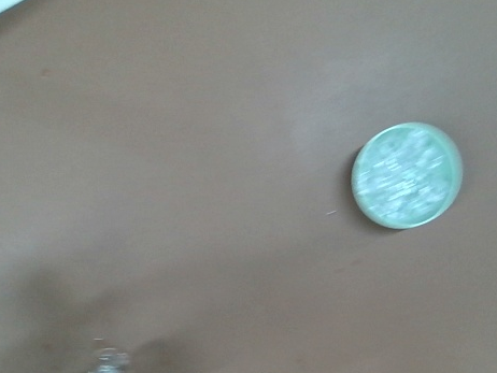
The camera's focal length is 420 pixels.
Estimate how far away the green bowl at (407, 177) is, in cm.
54.6
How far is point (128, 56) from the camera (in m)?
0.585
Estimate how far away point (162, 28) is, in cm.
57.7
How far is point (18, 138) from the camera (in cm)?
61.1
